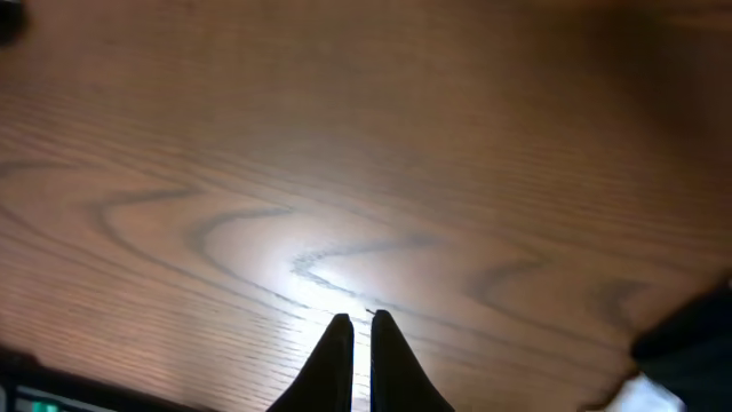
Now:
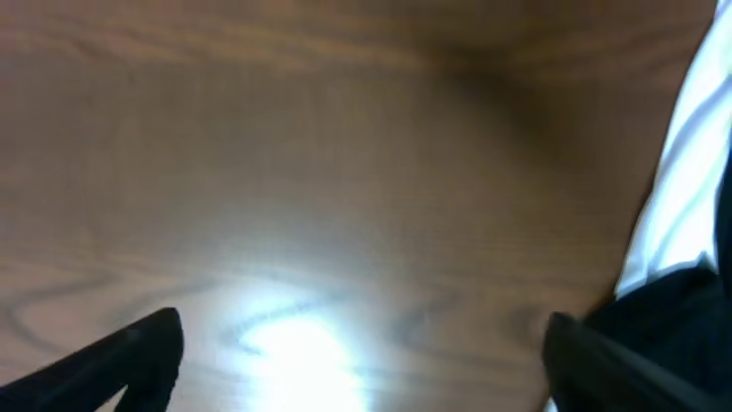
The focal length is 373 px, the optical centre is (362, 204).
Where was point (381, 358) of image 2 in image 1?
[452, 311]
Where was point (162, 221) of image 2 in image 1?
[249, 139]
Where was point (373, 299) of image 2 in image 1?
[454, 249]
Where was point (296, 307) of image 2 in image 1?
[373, 245]
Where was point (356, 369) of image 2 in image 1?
[424, 317]
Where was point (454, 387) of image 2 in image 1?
[524, 352]
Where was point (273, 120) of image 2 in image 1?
[377, 44]
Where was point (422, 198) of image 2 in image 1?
[527, 150]
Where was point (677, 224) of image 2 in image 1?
out of view
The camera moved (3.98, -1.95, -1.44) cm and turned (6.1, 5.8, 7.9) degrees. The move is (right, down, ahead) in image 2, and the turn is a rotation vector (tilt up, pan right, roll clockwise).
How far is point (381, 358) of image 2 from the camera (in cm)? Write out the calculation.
Same point in image 1: (452, 311)
Lens distortion: small
With the camera's turn undone = (452, 311) rotated by (-6.1, -5.8, -7.9) degrees = (432, 341)
Disparity in x = 432 - 381 = 51 px
Pixels from centre = 432 - 362 = 70 px
Depth = (focal length × move right - pixels from centre × move ahead) / disparity = (373 × 3.98 - 70 × (-1.44)) / 51 = (1484.54 - (-100.8)) / 51 = 1585.34 / 51 = 31.1 cm
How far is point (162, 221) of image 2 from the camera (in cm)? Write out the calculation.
Same point in image 1: (249, 139)
Lens distortion: small
With the camera's turn undone = (249, 139) rotated by (-6.1, -5.8, -7.9) degrees = (202, 197)
Disparity in x = 202 - 162 = 40 px
Pixels from centre = 202 - 362 = -160 px
Depth = (focal length × move right - pixels from centre × move ahead) / disparity = (373 × 3.98 - (-160) × (-1.44)) / 40 = (1484.54 - 230.4) / 40 = 1254.14 / 40 = 31.4 cm
